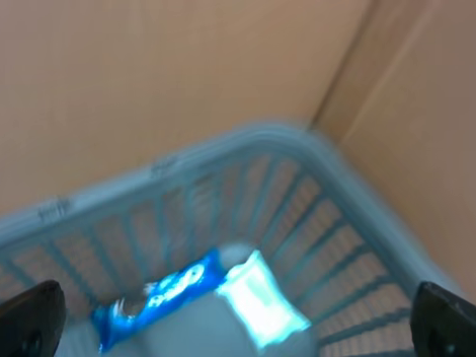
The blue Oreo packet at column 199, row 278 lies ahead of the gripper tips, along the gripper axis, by 30.1 cm.
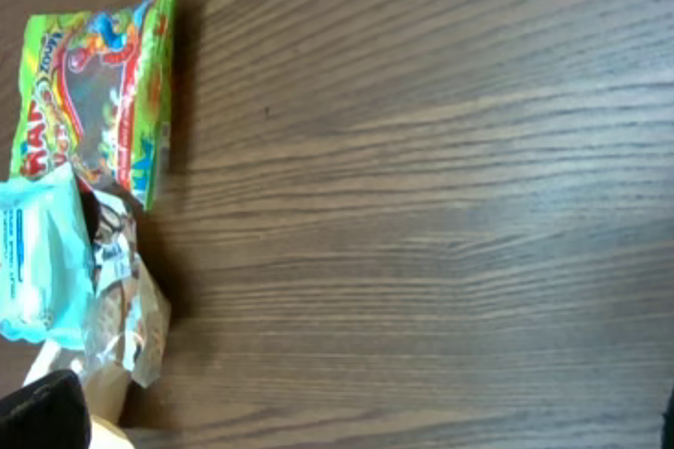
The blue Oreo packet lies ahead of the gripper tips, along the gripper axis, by 26.2 cm.
